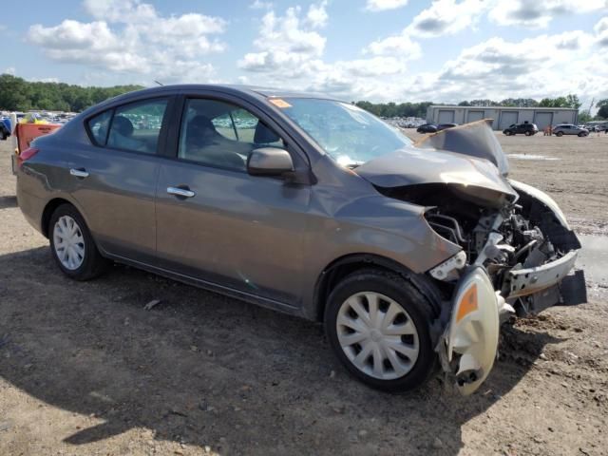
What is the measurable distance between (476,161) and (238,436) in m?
2.47

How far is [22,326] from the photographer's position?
4.00 meters

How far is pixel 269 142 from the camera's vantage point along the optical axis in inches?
141

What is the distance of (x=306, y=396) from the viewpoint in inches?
123

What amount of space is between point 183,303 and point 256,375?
1415mm

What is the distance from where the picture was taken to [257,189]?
3.48 m

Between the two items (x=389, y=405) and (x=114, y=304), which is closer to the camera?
(x=389, y=405)

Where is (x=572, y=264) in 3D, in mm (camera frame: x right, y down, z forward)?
(1945, 265, 3709)

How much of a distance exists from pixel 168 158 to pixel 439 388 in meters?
2.58

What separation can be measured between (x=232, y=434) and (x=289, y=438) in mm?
309

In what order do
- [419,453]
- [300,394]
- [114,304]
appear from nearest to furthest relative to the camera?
[419,453]
[300,394]
[114,304]

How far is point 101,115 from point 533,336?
4103 millimetres

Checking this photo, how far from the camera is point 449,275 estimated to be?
291 cm

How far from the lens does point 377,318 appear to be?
3100mm

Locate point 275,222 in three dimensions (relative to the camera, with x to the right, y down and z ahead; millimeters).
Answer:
(-192, -35, 3391)

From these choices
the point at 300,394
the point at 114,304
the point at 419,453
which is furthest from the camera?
the point at 114,304

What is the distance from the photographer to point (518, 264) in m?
3.39

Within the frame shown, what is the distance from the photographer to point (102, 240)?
15.0 feet

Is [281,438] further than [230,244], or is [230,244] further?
[230,244]

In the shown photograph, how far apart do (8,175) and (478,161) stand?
40.1 feet

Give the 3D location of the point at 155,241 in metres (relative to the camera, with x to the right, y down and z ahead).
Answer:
(-1.20, 0.11, 4.12)

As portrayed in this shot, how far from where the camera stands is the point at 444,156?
12.1ft
